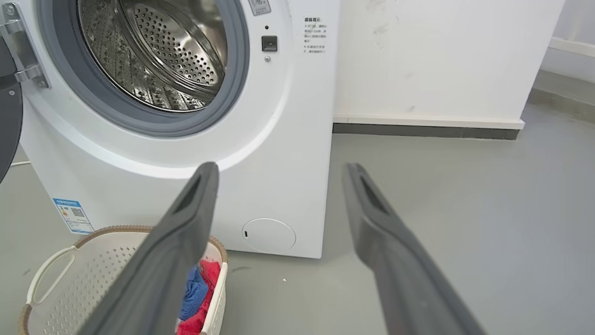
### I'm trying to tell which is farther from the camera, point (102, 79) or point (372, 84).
point (372, 84)

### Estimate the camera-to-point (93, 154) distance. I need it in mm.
577

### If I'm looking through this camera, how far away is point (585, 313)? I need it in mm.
637

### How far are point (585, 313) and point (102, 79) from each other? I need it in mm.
1037

